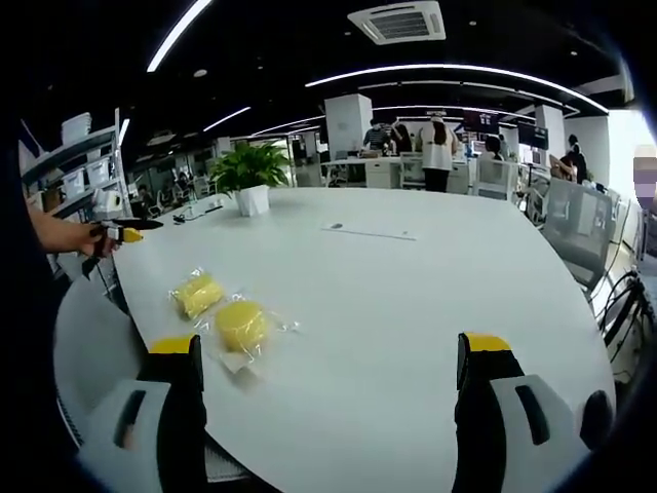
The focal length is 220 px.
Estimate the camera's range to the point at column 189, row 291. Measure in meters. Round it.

Around 0.34 meters.

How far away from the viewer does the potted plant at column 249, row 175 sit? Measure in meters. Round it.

It's 0.82 meters away.

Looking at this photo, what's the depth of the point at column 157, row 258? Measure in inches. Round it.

Its depth is about 24 inches.

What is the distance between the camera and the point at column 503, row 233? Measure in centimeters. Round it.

Estimated at 50 centimeters.

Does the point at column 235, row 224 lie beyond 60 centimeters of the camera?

Yes.

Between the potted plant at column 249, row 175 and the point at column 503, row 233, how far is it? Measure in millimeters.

Roughly 941 millimeters in a straight line.

